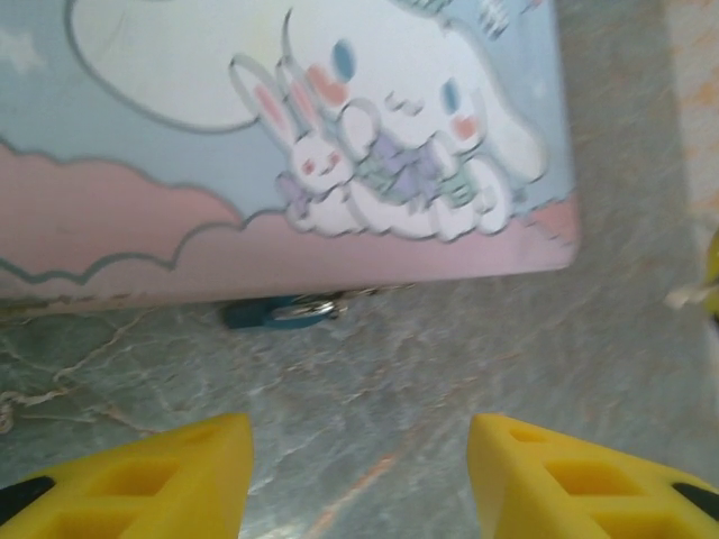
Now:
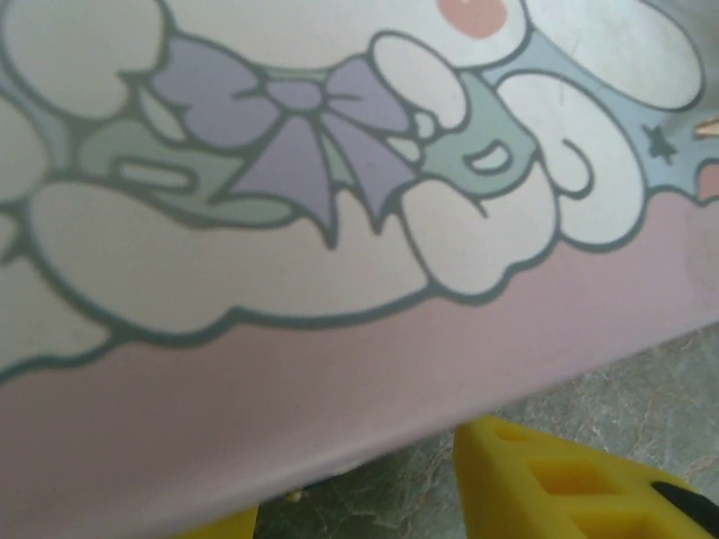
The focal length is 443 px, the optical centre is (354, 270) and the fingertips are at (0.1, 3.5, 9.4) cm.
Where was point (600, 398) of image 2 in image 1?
[462, 304]
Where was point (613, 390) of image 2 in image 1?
[469, 302]
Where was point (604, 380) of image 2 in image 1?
[466, 295]
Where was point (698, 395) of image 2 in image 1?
[512, 318]
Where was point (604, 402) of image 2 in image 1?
[463, 307]
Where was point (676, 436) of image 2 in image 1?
[497, 336]
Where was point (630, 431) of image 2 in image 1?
[473, 327]
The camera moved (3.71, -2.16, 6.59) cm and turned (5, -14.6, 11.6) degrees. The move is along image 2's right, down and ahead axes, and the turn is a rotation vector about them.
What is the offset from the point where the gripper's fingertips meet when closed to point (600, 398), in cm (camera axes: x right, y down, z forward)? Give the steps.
Same point in image 1: (462, 304)
Lens distortion: small
Without the rotation = (462, 304) rotated by (-5, 14.6, -11.6) degrees = (603, 311)
Disparity in y = 311 - 398 = -87 px
Pixels from centre = 311 - 270 = 41 px
Depth = (focal length * move down - pixels from centre * move ahead) / disparity = (443 * (-2.16) - 41 * 6.59) / (-87) = (-956.88 - 270.19) / (-87) = -1227.07 / (-87) = 14.1 cm
Right of the camera = (x - centre x) * depth / focal length = (600 - 354) * 14.1 / 443 = 7.8 cm
Down from the camera = (y - centre y) * depth / focal length = (398 - 270) * 14.1 / 443 = 4.1 cm
From the fingertips = (right, down, depth) - fingertips = (7.8, 4.1, 14.1) - (0.1, 3.5, 9.4) = (7.7, 0.6, 4.7) cm
If I closed now, would that point be between the fingertips? no
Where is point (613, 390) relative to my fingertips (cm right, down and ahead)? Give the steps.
Same point in image 1: (469, 302)
Lens distortion: small
Without the rotation = (469, 302) rotated by (-5, 14.6, -11.6) degrees = (611, 308)
Disparity in y = 308 - 390 = -82 px
Pixels from centre = 308 - 270 = 38 px
Depth = (focal length * move down - pixels from centre * move ahead) / disparity = (443 * (-2.16) - 38 * 6.59) / (-82) = (-956.88 - 250.42) / (-82) = -1207.3 / (-82) = 14.7 cm
Right of the camera = (x - centre x) * depth / focal length = (613 - 354) * 14.7 / 443 = 8.6 cm
Down from the camera = (y - centre y) * depth / focal length = (390 - 270) * 14.7 / 443 = 4.0 cm
From the fingertips = (right, down, depth) - fingertips = (8.6, 4.0, 14.7) - (0.1, 3.5, 9.4) = (8.5, 0.5, 5.3) cm
If I closed now, would that point be between the fingertips? no
